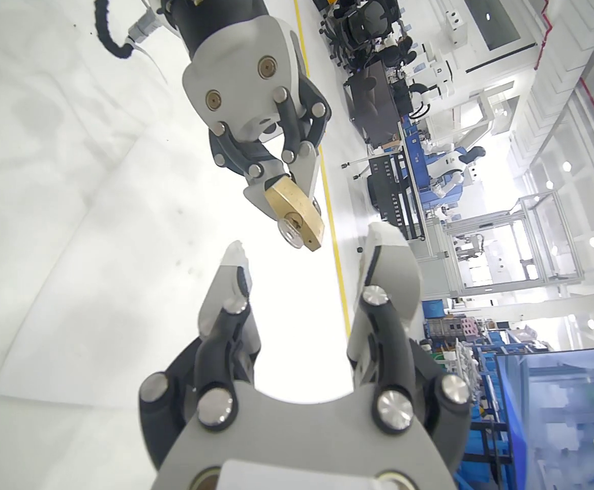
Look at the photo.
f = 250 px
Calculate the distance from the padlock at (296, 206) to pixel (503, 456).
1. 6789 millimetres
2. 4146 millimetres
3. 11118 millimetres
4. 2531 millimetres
4
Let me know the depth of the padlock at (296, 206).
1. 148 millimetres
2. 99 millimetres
1
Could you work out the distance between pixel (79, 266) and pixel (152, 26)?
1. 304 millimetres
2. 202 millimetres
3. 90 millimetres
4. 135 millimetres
2
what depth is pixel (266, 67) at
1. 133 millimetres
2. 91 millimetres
1
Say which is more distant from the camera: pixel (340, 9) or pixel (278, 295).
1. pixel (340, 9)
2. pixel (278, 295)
1
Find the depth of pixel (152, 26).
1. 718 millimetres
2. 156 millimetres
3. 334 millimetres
2
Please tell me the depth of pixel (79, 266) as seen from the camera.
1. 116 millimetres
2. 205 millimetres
2
